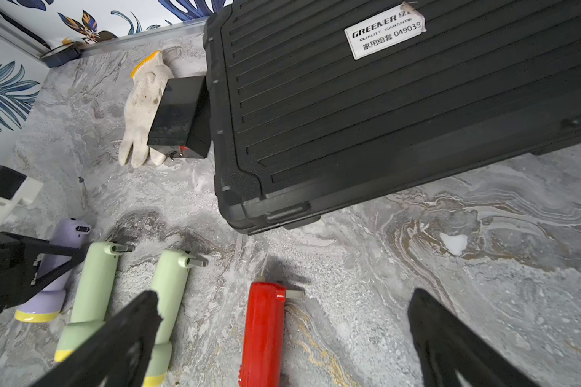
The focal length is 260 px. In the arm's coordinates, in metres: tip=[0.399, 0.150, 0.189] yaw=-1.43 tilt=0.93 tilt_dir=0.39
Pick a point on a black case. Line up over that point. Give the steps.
Black case: at (531, 65)
Spot straight below the gripper: (343, 293)
Offset right in the picture ≈ 0.160 m
Offset up in the picture ≈ 0.146 m
Picture right, in the arm's axes = (cos(yaw), sin(yaw)) = (cos(-1.43), sin(-1.43)) = (0.140, -0.990)
Picture up, in the arm's axes = (-sin(yaw), cos(yaw)) = (0.990, 0.140)
Move = offset right × picture right + offset up × picture up = 0.160 × (0.140, -0.990) + 0.146 × (0.990, 0.140) = (0.167, -0.138) m
New position = tip + move = (0.399, 0.150) + (0.167, -0.138) = (0.566, 0.012) m
Distance to move = √(0.167² + (-0.138)²) = 0.217 m
Already lined up (within 0.02 m)? 0.217 ≥ 0.02, so no
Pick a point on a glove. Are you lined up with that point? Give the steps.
Glove: at (150, 74)
Spot straight below the gripper: (343, 293)
Offset right in the picture ≈ -0.290 m
Offset up in the picture ≈ 0.306 m
Picture right, in the arm's axes = (cos(yaw), sin(yaw)) = (cos(-1.43), sin(-1.43)) = (0.140, -0.990)
Picture up, in the arm's axes = (-sin(yaw), cos(yaw)) = (0.990, 0.140)
Move = offset right × picture right + offset up × picture up = -0.290 × (0.140, -0.990) + 0.306 × (0.990, 0.140) = (0.262, 0.330) m
New position = tip + move = (0.399, 0.150) + (0.262, 0.330) = (0.661, 0.480) m
Distance to move = √(0.262² + 0.330²) = 0.421 m
Lined up (within 0.02 m)? 0.421 ≥ 0.02, so no
